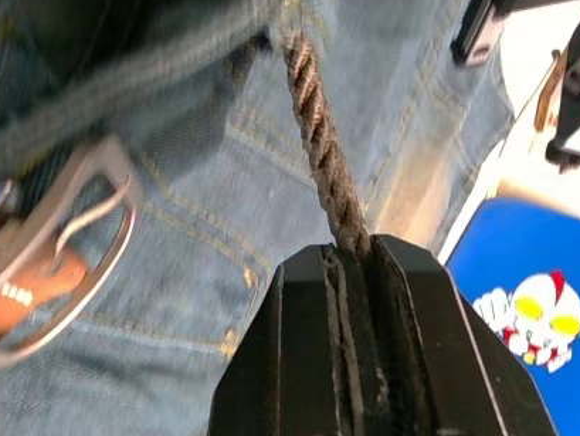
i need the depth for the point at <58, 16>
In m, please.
Estimated at 0.109 meters.
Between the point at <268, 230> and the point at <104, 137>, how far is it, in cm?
They're about 10.9 centimeters apart.
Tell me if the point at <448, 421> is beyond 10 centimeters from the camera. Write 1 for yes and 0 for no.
0
